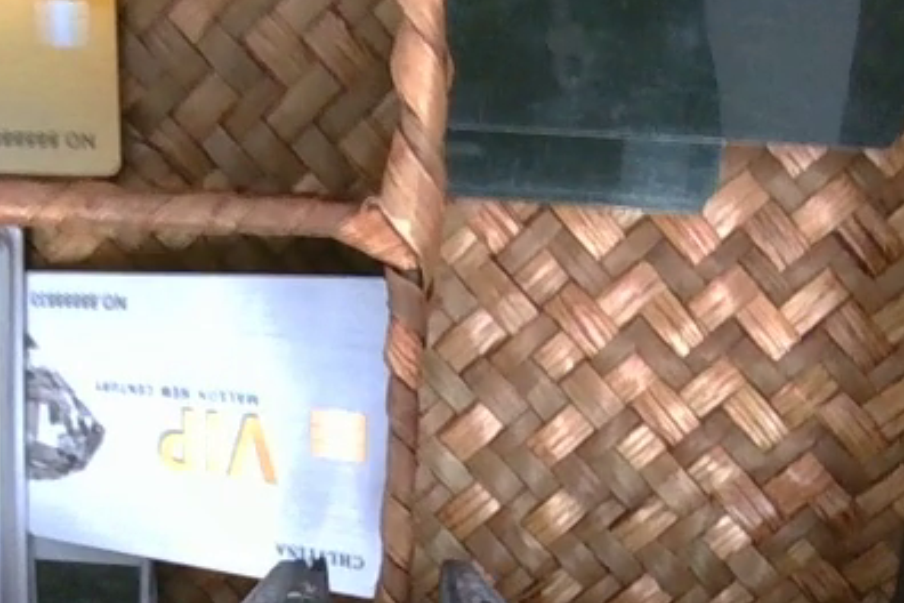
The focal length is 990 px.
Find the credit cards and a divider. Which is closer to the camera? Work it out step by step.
Credit cards: at (211, 444), depth ≈ 18.6 cm
Divider: at (412, 229), depth ≈ 12.2 cm
Comparison: 12.2 < 18.6
Answer: divider
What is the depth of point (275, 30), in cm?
19.3
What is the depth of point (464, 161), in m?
0.195
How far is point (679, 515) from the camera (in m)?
0.214
